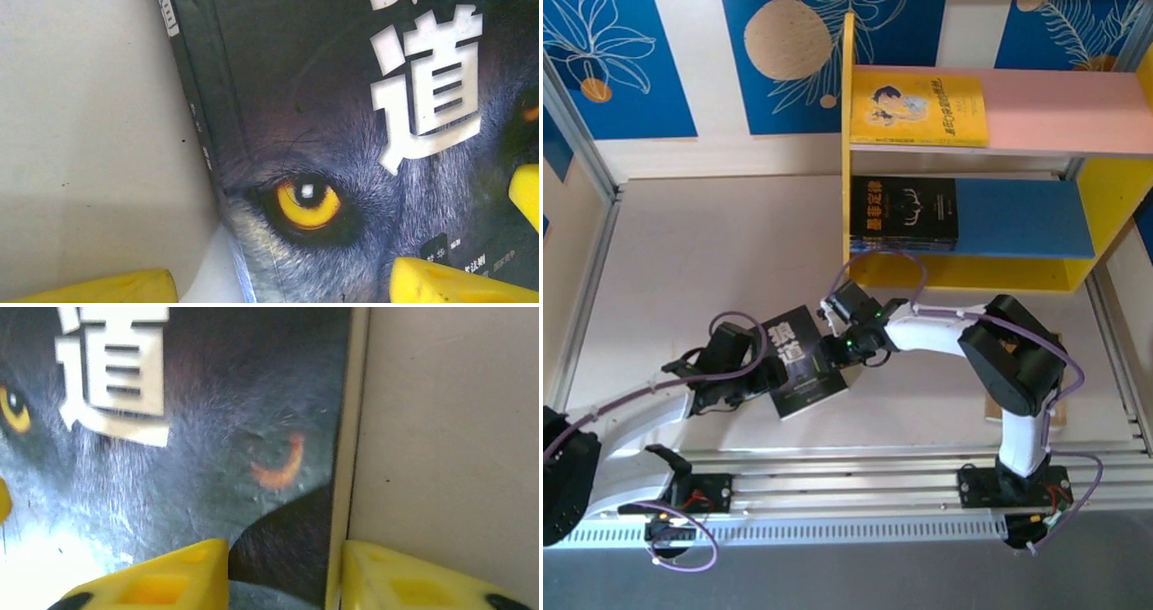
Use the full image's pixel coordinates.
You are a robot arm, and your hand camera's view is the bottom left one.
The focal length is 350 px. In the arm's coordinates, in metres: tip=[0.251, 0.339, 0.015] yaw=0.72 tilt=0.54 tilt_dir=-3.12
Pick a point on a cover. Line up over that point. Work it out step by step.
Cover: at (222, 351)
Spot straight below the gripper: (288, 557)
Error right in the picture ≈ -0.014 m
Error up in the picture ≈ 0.054 m
Picture right, in the arm's axes = (cos(yaw), sin(yaw)) = (cos(0.72), sin(0.72)) = (0.752, 0.659)
Picture up, in the arm's axes = (-sin(yaw), cos(yaw)) = (-0.659, 0.752)
Move = error right × picture right + error up × picture up = -0.014 × (0.752, 0.659) + 0.054 × (-0.659, 0.752) = (-0.046, 0.031) m
Goal = tip + move = (0.251, 0.339) + (-0.046, 0.031) = (0.205, 0.370) m
Length of the move = √((-0.046)² + 0.031²) = 0.055 m
Lined up already (within 0.02 m)? 0.055 ≥ 0.02, so no
